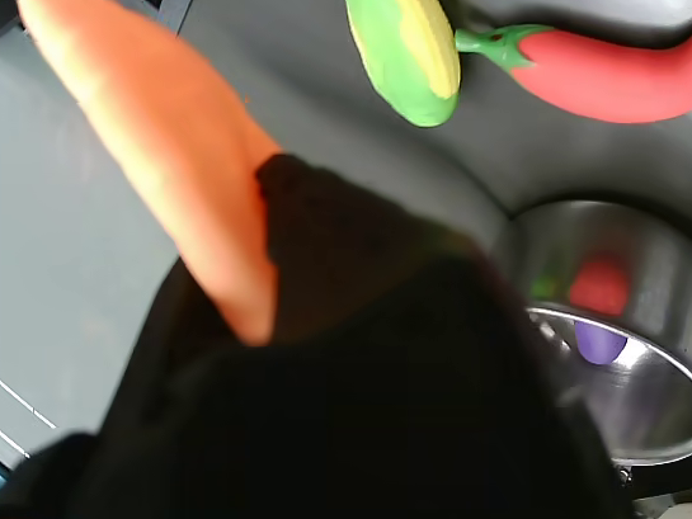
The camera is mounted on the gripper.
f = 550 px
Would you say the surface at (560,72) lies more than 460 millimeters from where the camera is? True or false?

false

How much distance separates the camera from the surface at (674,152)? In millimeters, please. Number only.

252

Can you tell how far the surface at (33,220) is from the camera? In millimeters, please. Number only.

466

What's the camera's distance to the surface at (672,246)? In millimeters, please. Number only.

266

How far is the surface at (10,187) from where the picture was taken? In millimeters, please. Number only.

454

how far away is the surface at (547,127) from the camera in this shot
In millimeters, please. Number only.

292

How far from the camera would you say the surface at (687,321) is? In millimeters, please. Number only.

244

